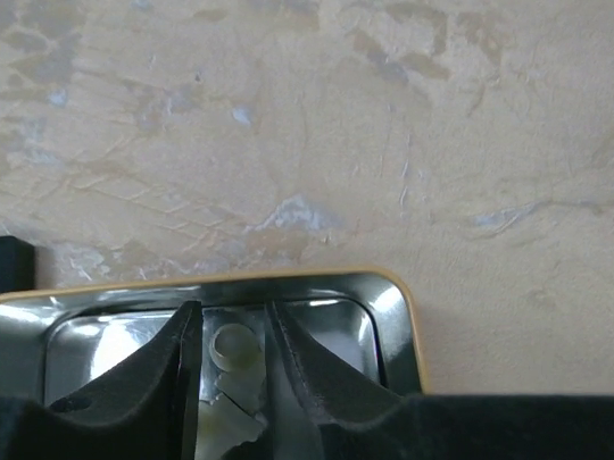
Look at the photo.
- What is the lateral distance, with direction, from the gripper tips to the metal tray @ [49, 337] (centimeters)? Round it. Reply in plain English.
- Taken left-right from the claw, the metal tray @ [49, 337] is located 6cm to the left.
